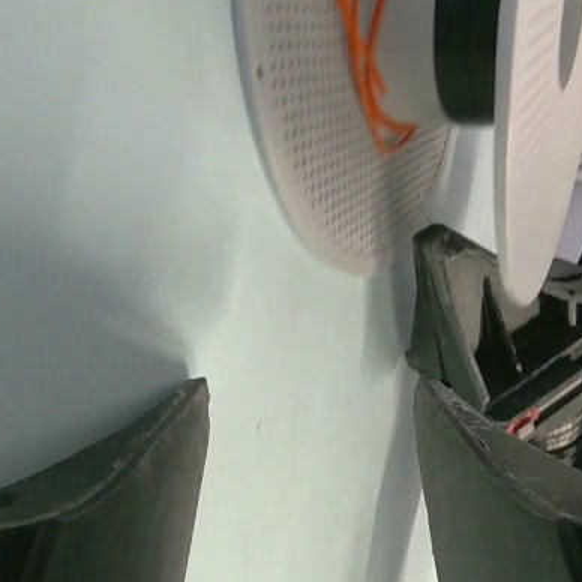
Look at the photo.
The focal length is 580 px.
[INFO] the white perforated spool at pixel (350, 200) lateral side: Right.
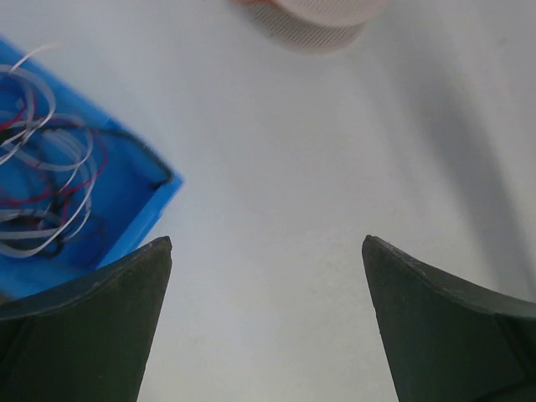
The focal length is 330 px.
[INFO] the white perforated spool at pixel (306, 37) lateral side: Right.
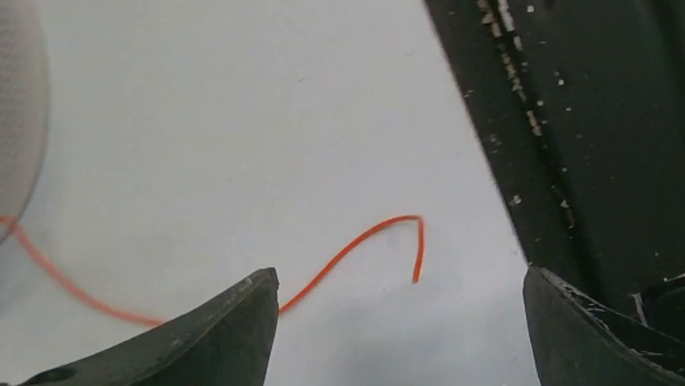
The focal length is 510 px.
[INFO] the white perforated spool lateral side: Left.
